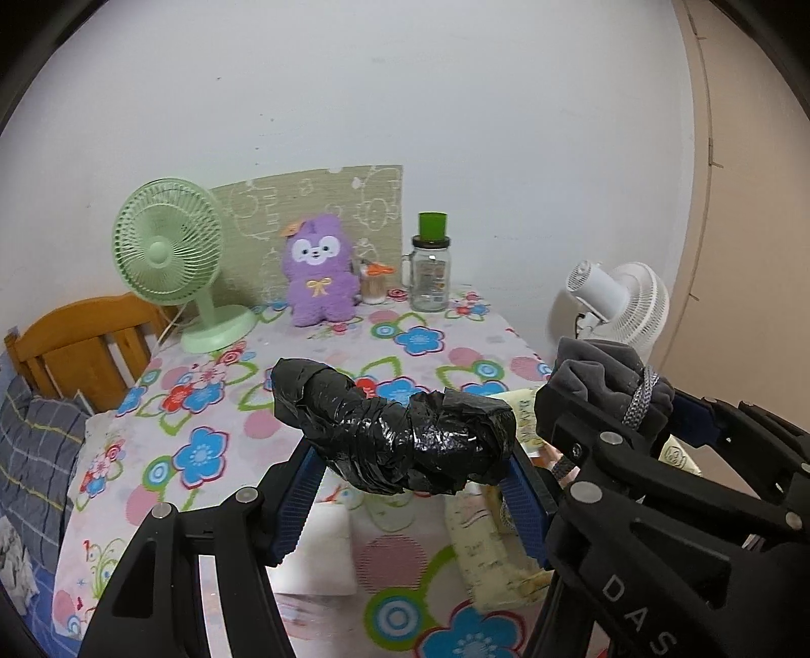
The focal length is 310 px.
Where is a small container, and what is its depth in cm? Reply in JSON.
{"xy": [429, 291], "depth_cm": 57.8}
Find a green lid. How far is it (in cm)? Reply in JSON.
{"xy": [431, 222], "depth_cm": 51.9}
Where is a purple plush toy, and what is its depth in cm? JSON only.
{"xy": [316, 261], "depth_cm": 53.6}
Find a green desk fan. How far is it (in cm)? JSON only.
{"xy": [167, 232], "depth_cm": 33.0}
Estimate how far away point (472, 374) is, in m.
0.435
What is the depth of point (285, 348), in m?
0.499
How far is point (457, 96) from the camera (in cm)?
48.9
